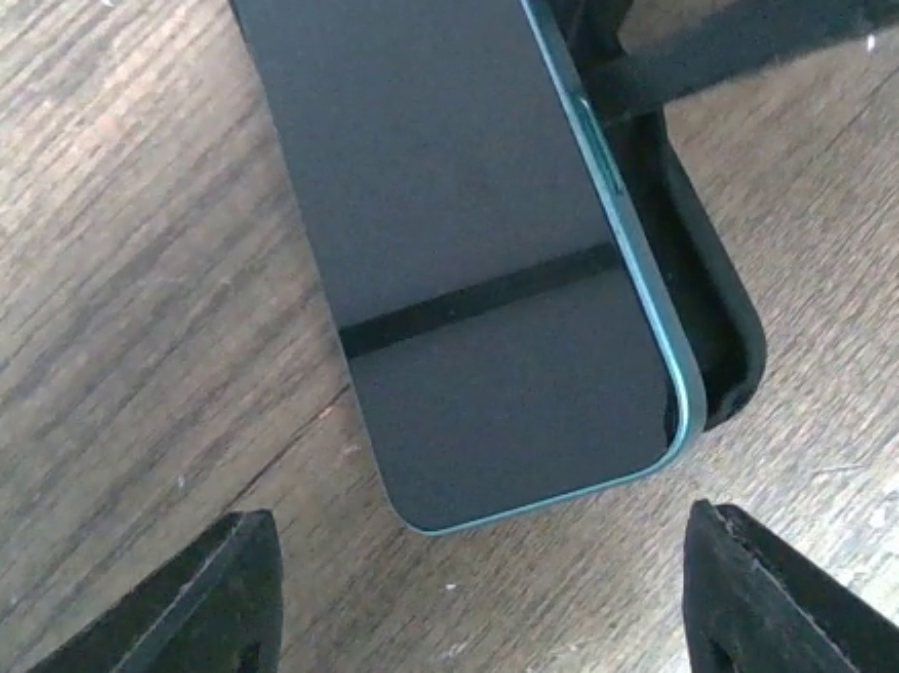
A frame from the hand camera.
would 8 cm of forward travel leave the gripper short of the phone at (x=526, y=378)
no
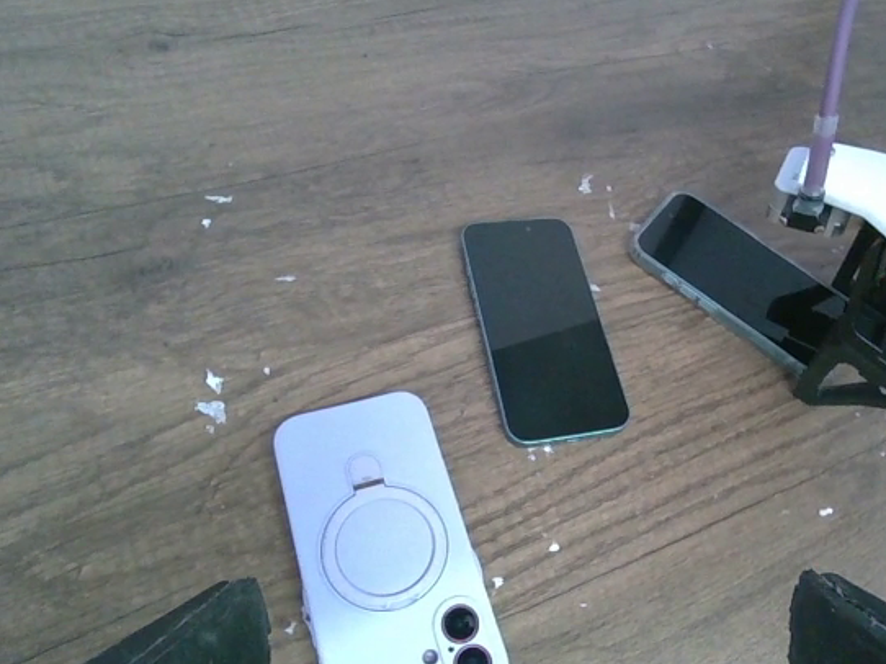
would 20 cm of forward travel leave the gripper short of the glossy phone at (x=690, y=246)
yes
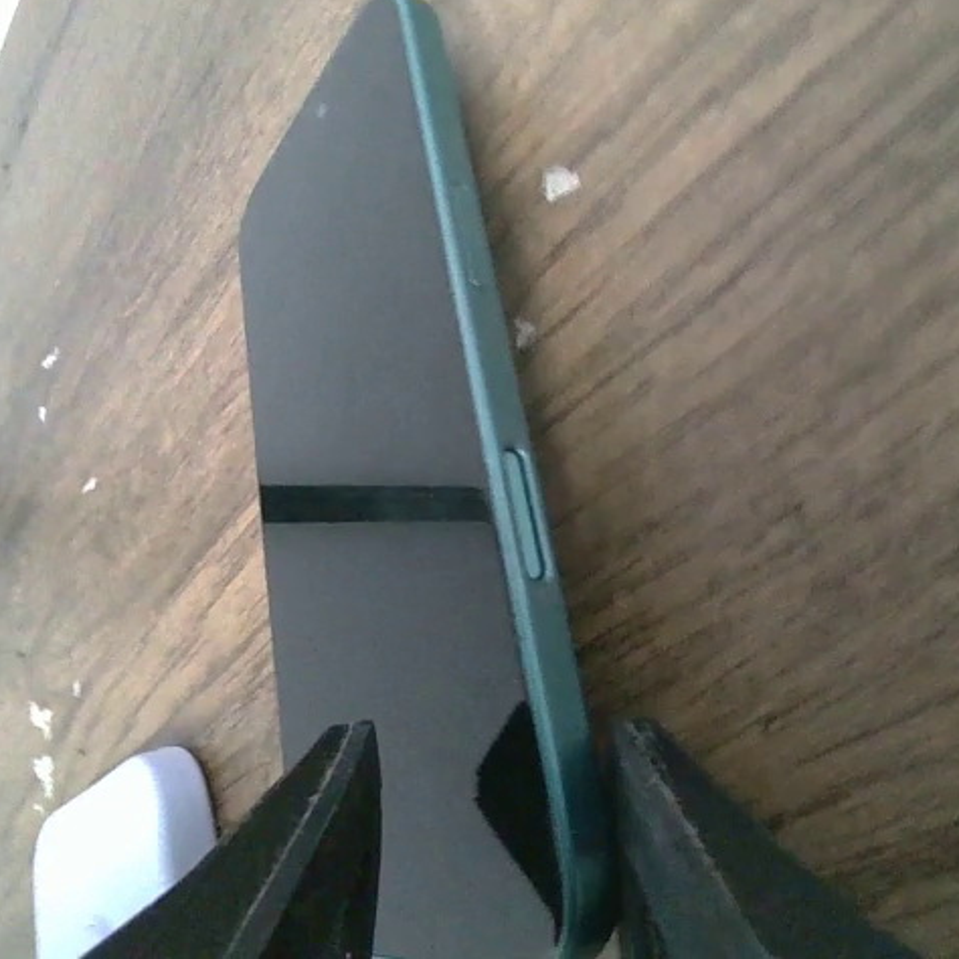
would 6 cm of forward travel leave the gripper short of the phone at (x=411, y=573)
no
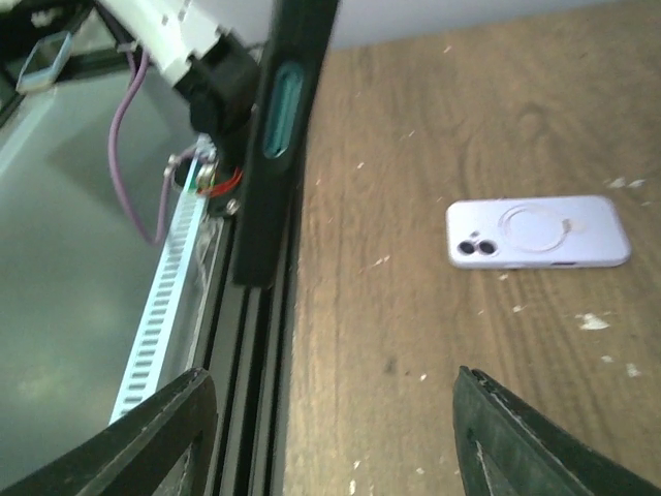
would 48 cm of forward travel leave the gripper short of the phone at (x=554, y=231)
no
